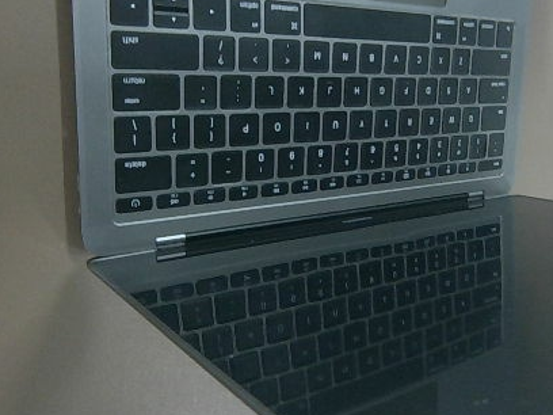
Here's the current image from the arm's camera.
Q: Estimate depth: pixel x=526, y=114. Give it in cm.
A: Around 45.0 centimetres.
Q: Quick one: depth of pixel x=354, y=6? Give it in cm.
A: I'd say 33.9 centimetres.
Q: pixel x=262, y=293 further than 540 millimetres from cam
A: No.
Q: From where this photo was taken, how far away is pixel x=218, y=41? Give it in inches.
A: About 11.9 inches from the camera.
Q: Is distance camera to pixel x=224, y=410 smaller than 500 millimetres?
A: Yes.
